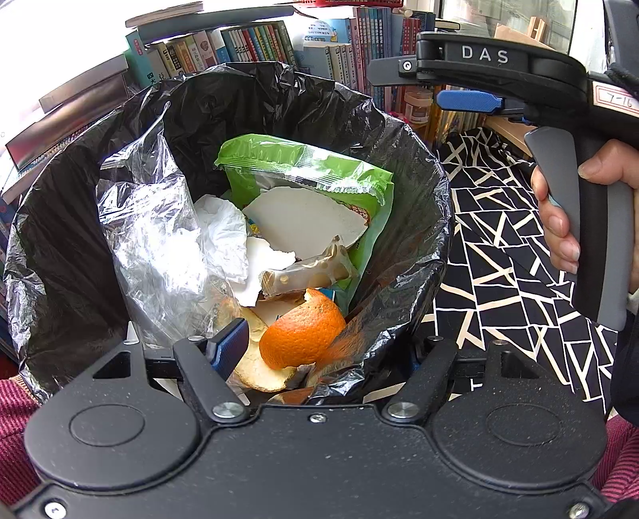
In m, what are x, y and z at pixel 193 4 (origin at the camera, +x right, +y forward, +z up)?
(-0.126, 0.232, 0.274)

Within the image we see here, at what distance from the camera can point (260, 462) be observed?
4.8 cm

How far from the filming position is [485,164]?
58.2cm

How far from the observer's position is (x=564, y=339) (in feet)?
1.047

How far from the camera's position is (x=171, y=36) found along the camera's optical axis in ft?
0.868

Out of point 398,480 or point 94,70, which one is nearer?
point 398,480

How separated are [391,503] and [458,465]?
0.015 metres

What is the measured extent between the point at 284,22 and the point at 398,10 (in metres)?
0.227

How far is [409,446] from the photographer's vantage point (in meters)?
0.051

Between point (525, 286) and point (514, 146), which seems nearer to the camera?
point (525, 286)

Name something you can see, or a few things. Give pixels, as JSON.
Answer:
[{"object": "white tag", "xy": [616, 99]}]

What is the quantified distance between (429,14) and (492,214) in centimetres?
39.8

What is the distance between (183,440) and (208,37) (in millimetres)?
402

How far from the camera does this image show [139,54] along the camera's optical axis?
0.242 m

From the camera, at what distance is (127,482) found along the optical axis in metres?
0.037

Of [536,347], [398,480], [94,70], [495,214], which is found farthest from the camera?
[495,214]

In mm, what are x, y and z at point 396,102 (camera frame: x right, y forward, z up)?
(155, 494, 281)

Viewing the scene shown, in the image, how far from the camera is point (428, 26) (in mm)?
425
